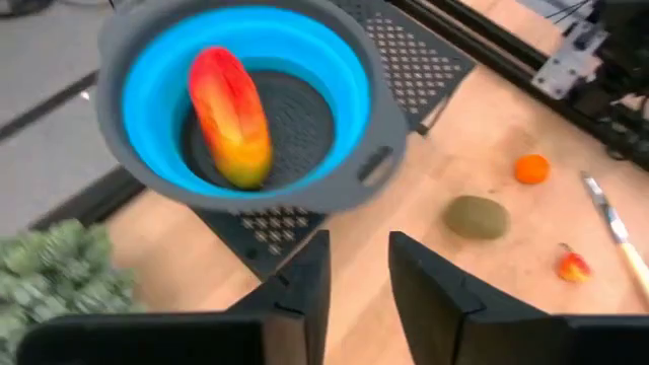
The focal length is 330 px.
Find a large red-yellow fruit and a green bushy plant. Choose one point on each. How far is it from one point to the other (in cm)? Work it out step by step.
Large red-yellow fruit: at (229, 116), depth ≈ 24.0 cm
Green bushy plant: at (56, 274), depth ≈ 26.6 cm
Gap across the image ≈ 19.5 cm
Depth gap = 26.6 − 24.0 = 2.6 cm
Total distance = √(gap across the image² + depth gap²) = √(19.5² + 2.6²) = 19.7 cm
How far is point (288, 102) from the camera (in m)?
0.309
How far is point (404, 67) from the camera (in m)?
0.351
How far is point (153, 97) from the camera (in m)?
0.253
